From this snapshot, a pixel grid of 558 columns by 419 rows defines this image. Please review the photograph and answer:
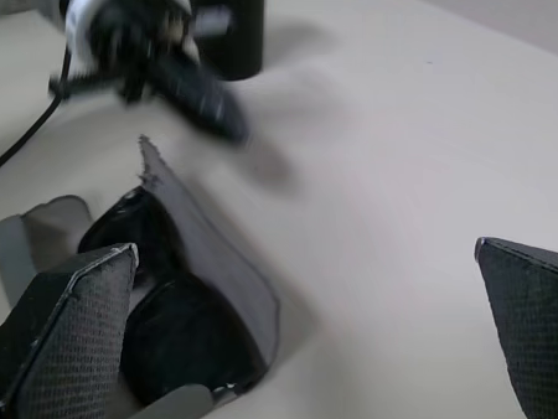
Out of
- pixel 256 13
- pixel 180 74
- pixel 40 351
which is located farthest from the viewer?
pixel 256 13

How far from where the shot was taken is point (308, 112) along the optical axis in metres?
0.39

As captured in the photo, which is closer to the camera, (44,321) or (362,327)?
(44,321)

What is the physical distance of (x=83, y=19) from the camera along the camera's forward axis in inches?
10.36

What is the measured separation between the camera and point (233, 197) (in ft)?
1.02

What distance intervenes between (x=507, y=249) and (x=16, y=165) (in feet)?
1.13

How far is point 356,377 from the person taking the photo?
8.21 inches

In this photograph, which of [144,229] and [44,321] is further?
[144,229]

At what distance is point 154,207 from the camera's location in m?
0.27

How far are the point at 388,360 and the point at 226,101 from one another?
0.485ft

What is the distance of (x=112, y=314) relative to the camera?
8.5cm

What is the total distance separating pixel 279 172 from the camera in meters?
0.33

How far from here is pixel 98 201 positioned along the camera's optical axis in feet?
1.03

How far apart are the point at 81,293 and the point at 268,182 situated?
252mm

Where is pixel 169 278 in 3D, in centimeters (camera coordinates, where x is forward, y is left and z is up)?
(23.4, 5.3, -3.3)

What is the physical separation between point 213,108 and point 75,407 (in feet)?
0.64

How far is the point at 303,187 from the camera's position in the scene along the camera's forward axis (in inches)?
12.46

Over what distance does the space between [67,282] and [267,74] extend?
400 millimetres

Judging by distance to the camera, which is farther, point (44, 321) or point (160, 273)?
point (160, 273)

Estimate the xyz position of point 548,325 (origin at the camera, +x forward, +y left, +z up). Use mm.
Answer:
(77, -42, -18)

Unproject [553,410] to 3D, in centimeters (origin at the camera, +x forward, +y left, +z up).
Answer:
(7.5, -4.2, -3.1)

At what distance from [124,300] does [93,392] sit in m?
0.02

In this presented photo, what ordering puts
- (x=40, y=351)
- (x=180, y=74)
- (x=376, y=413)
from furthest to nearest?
(x=180, y=74) > (x=376, y=413) > (x=40, y=351)
